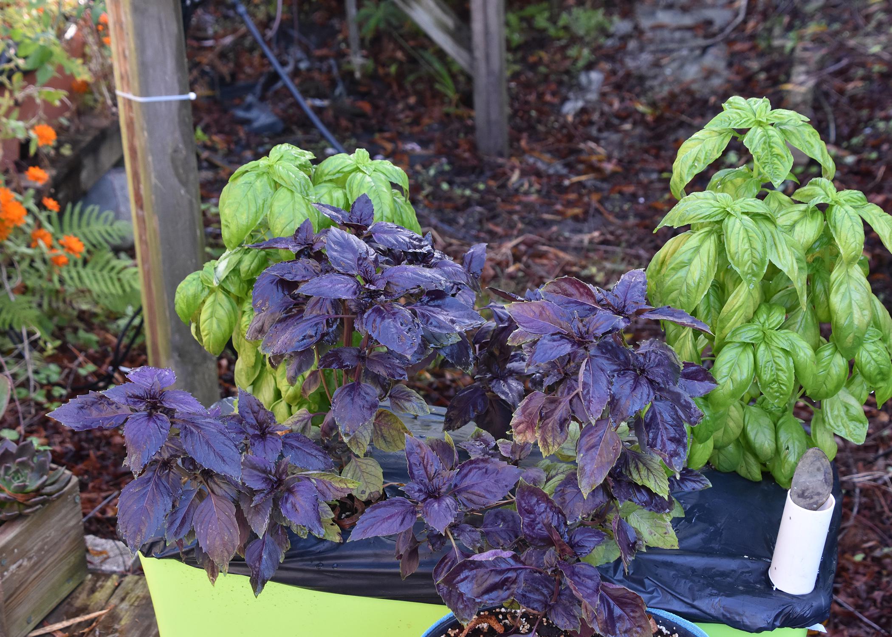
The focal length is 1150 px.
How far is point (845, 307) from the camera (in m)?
1.12
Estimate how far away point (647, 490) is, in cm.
106.6
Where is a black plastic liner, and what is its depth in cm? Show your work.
Pixel: (656, 573)
Edge pixels: (153, 552), (832, 563)
Size in the image = sqrt((832 - 153)^2 + (563 - 552)^2) = 679 px
Physical size: about 68.9 cm
Depth = focal length * physical size / size in the image = 1150 * 68.9 / 679 = 116.7 cm
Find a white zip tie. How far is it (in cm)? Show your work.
Pixel: (156, 97)
Edge pixels: (115, 92), (195, 97)
Size in the image = sqrt((195 - 115)^2 + (97 - 92)^2) = 80 px
Physical size: about 9.9 cm
Depth = focal length * physical size / size in the image = 1150 * 9.9 / 80 = 142.3 cm
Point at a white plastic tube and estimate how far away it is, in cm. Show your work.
Pixel: (799, 547)
Edge pixels: (787, 591), (831, 495)
Size in the image = sqrt((831 - 787)^2 + (591 - 495)^2) = 106 px
Physical size: about 10.2 cm
Depth = focal length * physical size / size in the image = 1150 * 10.2 / 106 = 110.7 cm
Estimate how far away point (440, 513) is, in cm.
102.4
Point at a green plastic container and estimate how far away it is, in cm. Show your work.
Pixel: (295, 607)
Edge pixels: (153, 598), (804, 634)
Size in the image = sqrt((804 - 153)^2 + (634 - 598)^2) = 652 px
Physical size: about 67.6 cm
Depth = focal length * physical size / size in the image = 1150 * 67.6 / 652 = 119.2 cm
